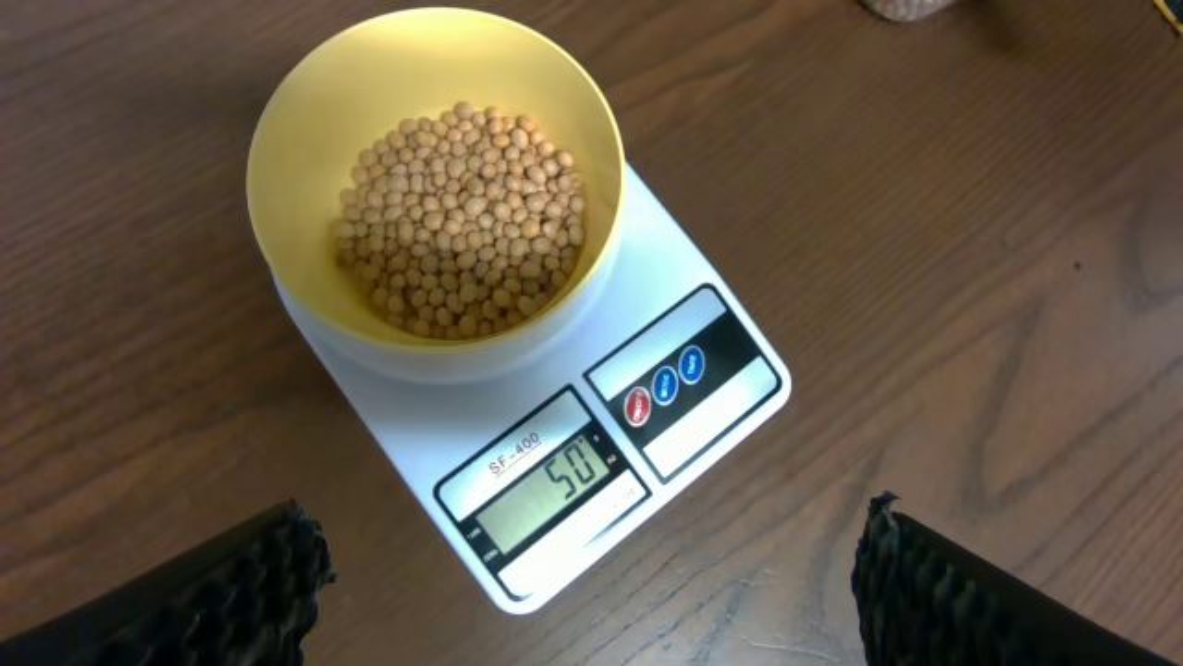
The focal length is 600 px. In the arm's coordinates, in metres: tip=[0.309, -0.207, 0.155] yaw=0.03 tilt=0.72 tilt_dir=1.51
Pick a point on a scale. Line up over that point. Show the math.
Scale: at (649, 280)
Spot straight below the gripper: (564, 516)
Offset right in the image ≈ 0.034 m
Offset up in the image ≈ 0.096 m
Image right, in the arm's axes = (cos(yaw), sin(yaw)) = (cos(0.03), sin(0.03)) = (1.000, 0.030)
Image up, in the arm's axes = (-sin(yaw), cos(yaw)) = (-0.030, 1.000)
Move = offset right · image right + offset up · image up = 0.034 · (1.000, 0.030) + 0.096 · (-0.030, 1.000) = (0.031, 0.097) m
Target = tip + move = (0.309, -0.207) + (0.031, 0.097) = (0.340, -0.110) m
Length of the move = √(0.031² + 0.097²) = 0.102 m
Lined up before moving (within 0.02 m)? 0.102 ≥ 0.02, so no
